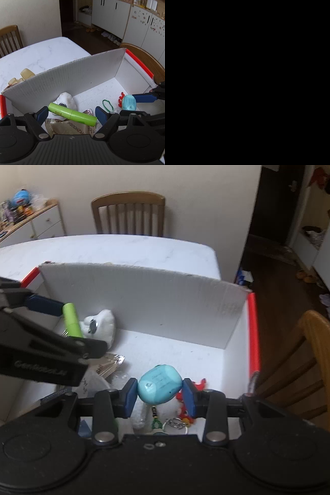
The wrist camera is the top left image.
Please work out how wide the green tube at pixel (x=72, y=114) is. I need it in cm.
Approx. 1.6 cm.
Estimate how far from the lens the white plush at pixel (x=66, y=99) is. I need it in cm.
Approx. 19.4 cm.
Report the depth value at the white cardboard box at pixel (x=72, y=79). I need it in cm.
Approx. 18.9 cm.
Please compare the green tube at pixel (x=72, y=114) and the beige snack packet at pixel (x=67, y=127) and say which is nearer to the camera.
The green tube.
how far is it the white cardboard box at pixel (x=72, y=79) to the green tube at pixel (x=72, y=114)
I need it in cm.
Approx. 7.6 cm.
